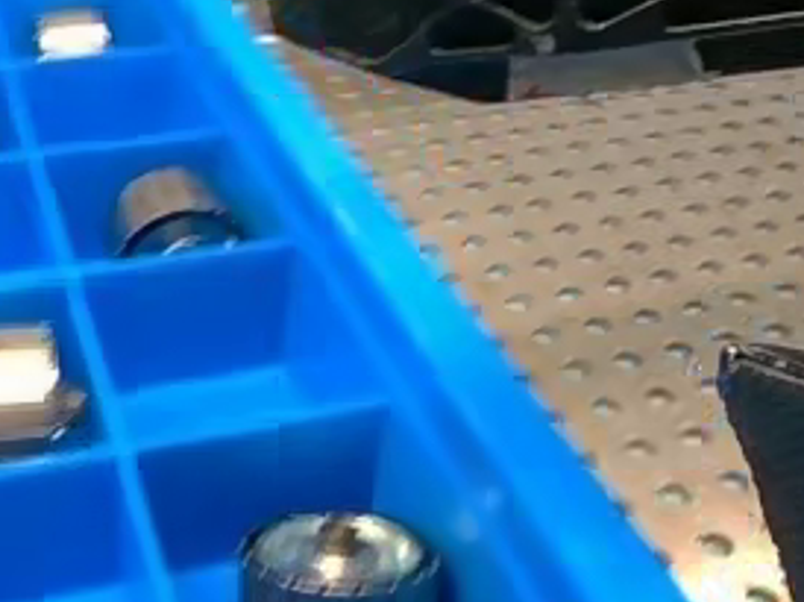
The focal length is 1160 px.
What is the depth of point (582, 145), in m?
0.457
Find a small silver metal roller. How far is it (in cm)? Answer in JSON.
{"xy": [338, 588], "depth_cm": 18.8}
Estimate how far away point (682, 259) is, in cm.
39.1
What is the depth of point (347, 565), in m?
0.193
